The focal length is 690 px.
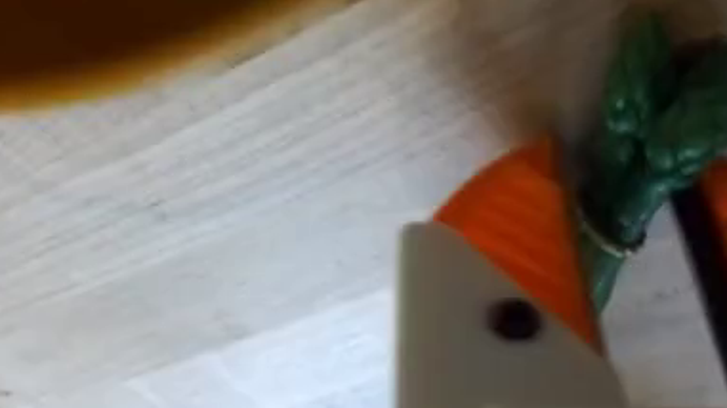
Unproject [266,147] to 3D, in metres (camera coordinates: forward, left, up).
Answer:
(0.202, 0.027, 0.016)

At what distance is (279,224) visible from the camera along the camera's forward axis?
22.0 centimetres

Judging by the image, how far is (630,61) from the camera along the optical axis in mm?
157

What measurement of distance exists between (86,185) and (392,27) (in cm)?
10.6

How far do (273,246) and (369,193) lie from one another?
0.126ft

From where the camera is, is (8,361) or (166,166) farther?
(8,361)

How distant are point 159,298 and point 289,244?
53mm

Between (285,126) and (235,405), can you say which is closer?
(285,126)

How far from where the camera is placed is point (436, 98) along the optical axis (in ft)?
0.611

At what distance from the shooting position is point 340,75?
7.27 inches

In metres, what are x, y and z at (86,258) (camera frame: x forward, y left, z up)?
(0.237, 0.088, -0.017)

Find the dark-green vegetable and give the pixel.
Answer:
(663, 121)

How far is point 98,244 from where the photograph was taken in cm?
23.3

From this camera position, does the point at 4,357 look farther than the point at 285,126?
Yes

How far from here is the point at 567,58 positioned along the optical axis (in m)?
0.174

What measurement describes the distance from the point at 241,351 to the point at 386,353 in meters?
0.052

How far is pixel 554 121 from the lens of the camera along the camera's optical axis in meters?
0.186

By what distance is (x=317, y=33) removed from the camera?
0.583ft
